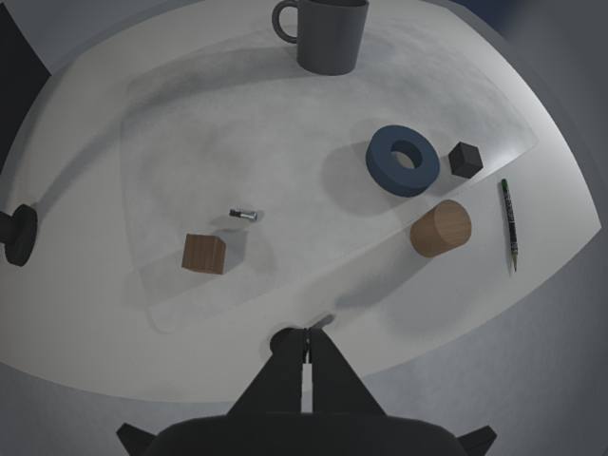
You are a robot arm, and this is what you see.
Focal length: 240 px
estimated 3D distance, the block seen at (203, 254) to the bolt seen at (244, 215):
0.046 m
the bolt seen at (244, 215) z-depth:
0.184 m
more distant of the cylinder seen at (441, 229) / the mug seen at (325, 33):
The mug
deeper object, the block seen at (203, 254) vs the pencil seen at (510, 222):
The pencil
